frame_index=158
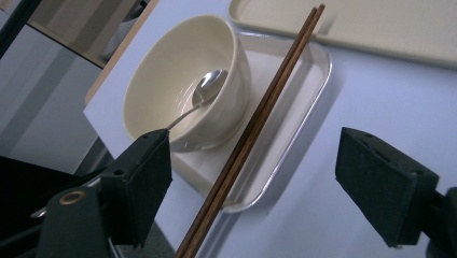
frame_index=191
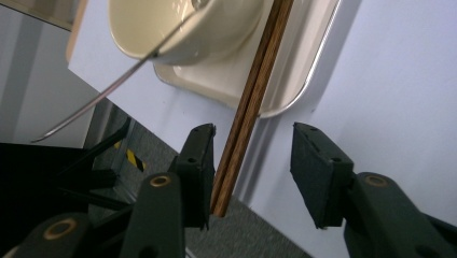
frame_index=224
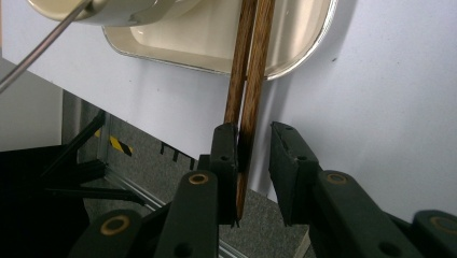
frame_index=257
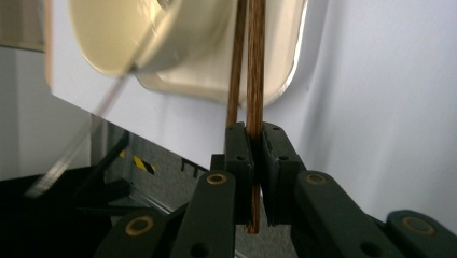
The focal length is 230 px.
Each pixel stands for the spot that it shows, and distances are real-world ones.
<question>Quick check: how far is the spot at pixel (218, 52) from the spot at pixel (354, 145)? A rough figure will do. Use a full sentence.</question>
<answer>The distance separating the spot at pixel (218, 52) and the spot at pixel (354, 145) is roughly 112 millimetres.</answer>
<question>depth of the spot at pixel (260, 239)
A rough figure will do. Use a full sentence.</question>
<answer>The distance between the lens and the spot at pixel (260, 239) is 883 millimetres.</answer>
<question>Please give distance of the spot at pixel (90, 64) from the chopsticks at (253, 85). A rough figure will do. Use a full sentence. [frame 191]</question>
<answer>Measured in 3D, the distance from the spot at pixel (90, 64) to the chopsticks at (253, 85) is 286 millimetres.</answer>
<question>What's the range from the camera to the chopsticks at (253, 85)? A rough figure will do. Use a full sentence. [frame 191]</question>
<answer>Relative to the camera, the chopsticks at (253, 85) sit at a depth of 148 millimetres.</answer>
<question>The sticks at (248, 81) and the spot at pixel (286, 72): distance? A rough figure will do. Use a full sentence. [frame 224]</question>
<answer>Measured point to point, the sticks at (248, 81) and the spot at pixel (286, 72) are 17 millimetres apart.</answer>
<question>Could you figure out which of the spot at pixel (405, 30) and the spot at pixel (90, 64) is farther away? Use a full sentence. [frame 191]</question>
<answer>Measured from the camera, the farther of the spot at pixel (405, 30) and the spot at pixel (90, 64) is the spot at pixel (90, 64).</answer>
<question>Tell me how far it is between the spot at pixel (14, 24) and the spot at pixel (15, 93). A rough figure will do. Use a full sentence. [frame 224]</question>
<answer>Measured point to point, the spot at pixel (14, 24) and the spot at pixel (15, 93) are 1118 millimetres apart.</answer>
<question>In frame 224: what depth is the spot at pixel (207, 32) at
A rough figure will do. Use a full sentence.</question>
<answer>From where the picture was taken, the spot at pixel (207, 32) is about 138 millimetres away.</answer>
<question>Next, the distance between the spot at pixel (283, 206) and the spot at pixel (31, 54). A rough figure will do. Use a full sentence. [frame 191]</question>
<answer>Taking depth into account, the spot at pixel (283, 206) and the spot at pixel (31, 54) are 1394 millimetres apart.</answer>
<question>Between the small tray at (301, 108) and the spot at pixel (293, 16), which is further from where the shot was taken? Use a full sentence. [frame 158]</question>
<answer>When the spot at pixel (293, 16) and the small tray at (301, 108) are compared by camera distance, the farther is the spot at pixel (293, 16).</answer>
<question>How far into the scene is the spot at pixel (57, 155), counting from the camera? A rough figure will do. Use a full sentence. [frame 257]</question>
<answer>Along the camera's viewing axis, the spot at pixel (57, 155) is 1276 millimetres out.</answer>
